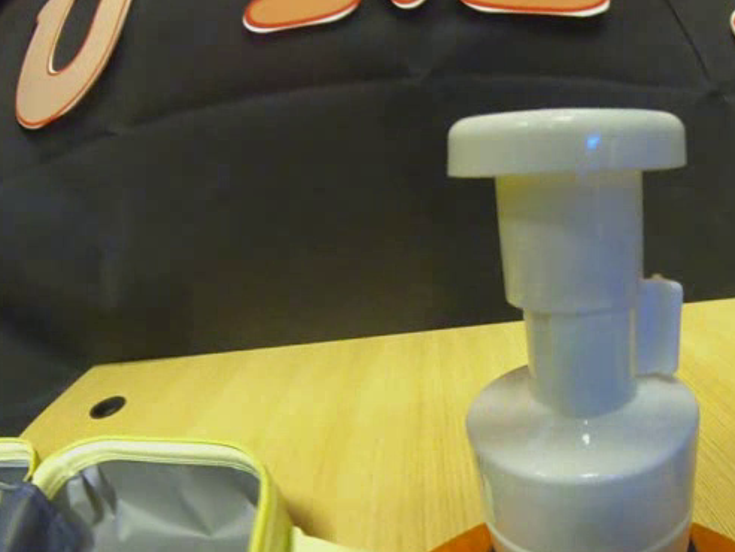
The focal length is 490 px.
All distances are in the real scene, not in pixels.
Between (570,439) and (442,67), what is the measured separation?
45.2 centimetres

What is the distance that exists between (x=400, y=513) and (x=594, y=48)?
501 mm

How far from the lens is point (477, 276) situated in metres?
0.519

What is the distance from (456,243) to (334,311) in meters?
0.169

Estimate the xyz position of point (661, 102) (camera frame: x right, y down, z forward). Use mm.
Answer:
(286, -225, 407)

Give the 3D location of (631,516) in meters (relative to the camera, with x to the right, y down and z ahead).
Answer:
(0.045, 0.052, 0.067)

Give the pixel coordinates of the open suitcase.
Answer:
[137, 543]

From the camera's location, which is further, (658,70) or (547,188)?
(658,70)

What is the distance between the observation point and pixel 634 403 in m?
0.078

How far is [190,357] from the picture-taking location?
0.627m

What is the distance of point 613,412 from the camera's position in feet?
0.254

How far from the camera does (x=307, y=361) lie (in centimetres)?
54.5

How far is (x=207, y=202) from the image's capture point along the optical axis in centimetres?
52.2

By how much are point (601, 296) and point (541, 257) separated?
0.50 inches

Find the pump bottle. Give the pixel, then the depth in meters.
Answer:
[582, 482], 0.069 meters

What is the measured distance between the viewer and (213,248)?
1.786ft

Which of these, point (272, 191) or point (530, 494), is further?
point (272, 191)

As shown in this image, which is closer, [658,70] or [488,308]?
[658,70]

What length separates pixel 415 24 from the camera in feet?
1.392
